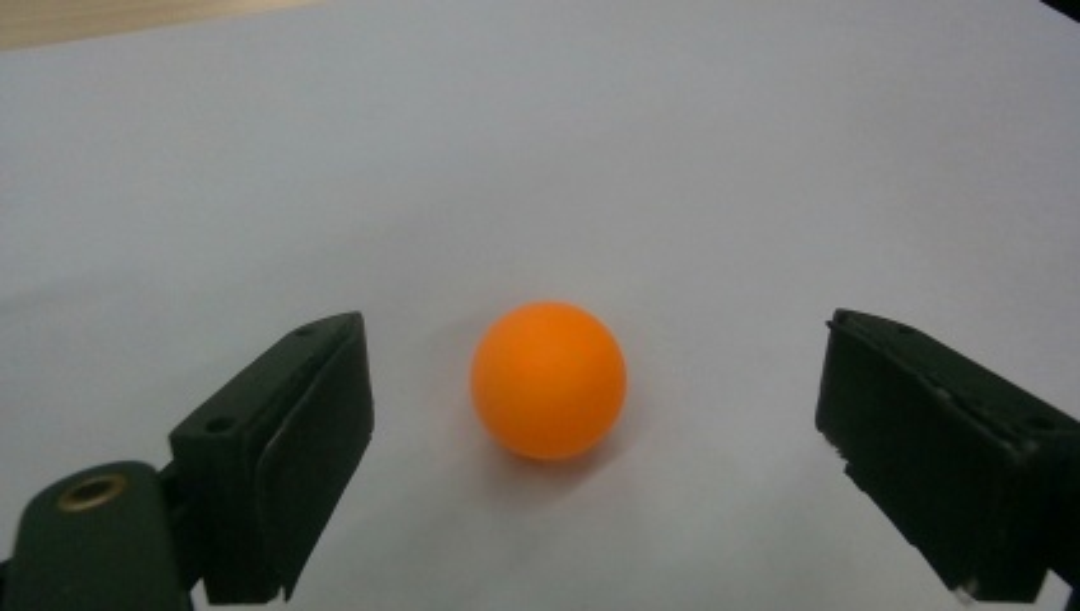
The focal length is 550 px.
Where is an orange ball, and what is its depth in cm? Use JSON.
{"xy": [548, 380], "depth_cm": 12.9}
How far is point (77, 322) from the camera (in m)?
0.154
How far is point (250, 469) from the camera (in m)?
0.063
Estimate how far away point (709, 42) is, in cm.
28.3
